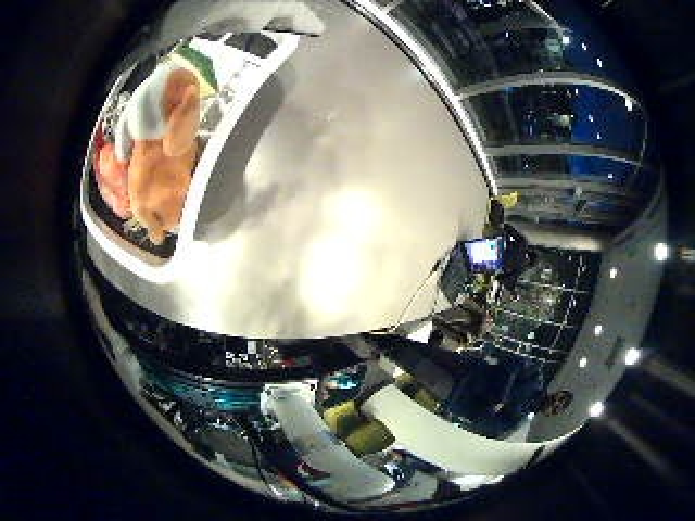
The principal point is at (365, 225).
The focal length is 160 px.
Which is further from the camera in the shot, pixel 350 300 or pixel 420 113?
pixel 420 113

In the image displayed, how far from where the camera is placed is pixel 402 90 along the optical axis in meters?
0.439

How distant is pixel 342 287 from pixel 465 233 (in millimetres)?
797

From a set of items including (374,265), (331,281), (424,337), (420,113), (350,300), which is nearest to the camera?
(331,281)

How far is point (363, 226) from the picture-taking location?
15.88 inches

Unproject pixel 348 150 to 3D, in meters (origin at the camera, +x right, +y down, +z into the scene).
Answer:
(-0.044, -0.153, 0.356)

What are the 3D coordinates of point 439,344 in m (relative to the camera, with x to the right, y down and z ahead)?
(1.177, 2.075, 2.077)

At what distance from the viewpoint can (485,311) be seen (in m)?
1.257

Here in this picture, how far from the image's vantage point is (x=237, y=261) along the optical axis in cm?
23.4

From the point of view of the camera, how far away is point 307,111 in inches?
11.19

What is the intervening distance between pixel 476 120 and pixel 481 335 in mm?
2731

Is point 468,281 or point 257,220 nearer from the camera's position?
point 257,220

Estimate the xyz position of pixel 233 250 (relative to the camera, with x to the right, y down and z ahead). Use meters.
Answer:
(-0.236, 0.059, 0.229)

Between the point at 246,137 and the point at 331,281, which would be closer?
the point at 246,137

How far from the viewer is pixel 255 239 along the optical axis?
0.254 m

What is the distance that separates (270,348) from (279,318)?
0.971 metres

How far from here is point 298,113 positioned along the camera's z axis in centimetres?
27.4

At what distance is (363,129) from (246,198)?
0.305 meters

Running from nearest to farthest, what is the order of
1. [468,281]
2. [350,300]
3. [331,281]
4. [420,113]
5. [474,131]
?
[331,281]
[350,300]
[420,113]
[468,281]
[474,131]

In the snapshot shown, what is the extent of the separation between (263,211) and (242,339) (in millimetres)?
649

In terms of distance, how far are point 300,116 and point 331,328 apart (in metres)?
0.501

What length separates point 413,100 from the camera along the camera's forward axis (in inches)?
18.72

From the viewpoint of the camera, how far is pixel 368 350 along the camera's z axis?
4.396 ft
